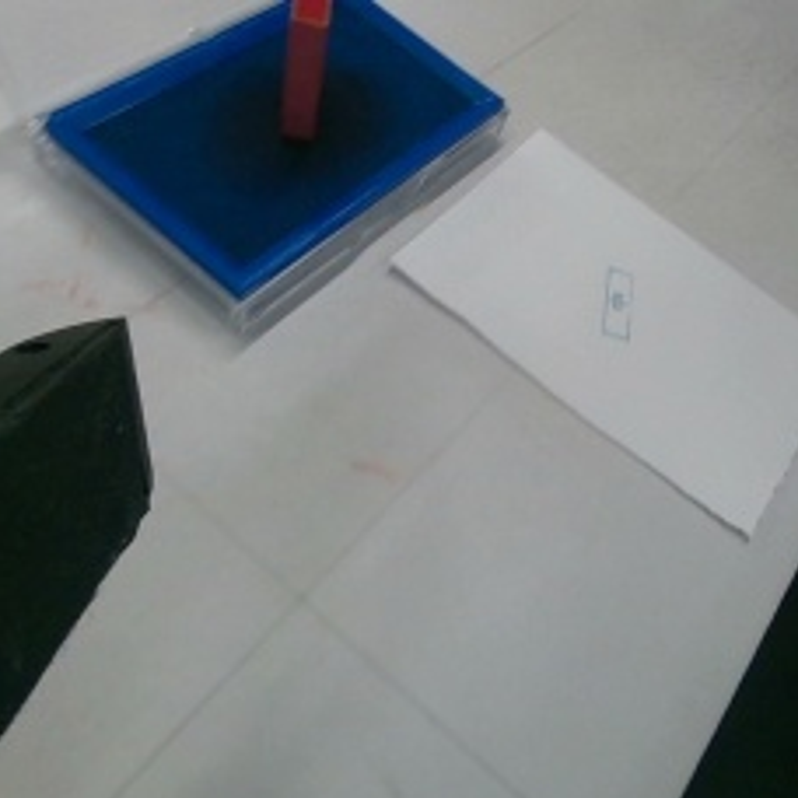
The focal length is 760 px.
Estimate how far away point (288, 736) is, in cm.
17.7
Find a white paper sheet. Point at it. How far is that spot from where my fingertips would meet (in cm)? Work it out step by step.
Where the fingertips would meet: at (488, 387), depth ≈ 10.8 cm
White paper sheet: at (684, 362), depth ≈ 26.4 cm
Ahead = object depth - fingertip depth = 26.4 - 10.8 = 15.6 cm
Right of the fingertips ≈ 7.5 cm
Down from the fingertips ≈ -1.6 cm
Straight-line distance = √(ahead² + right² + down²) = √(15.6² + 7.5² + (-1.6)²) = 17.4 cm
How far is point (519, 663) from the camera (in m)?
0.200
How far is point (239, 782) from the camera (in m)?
0.170
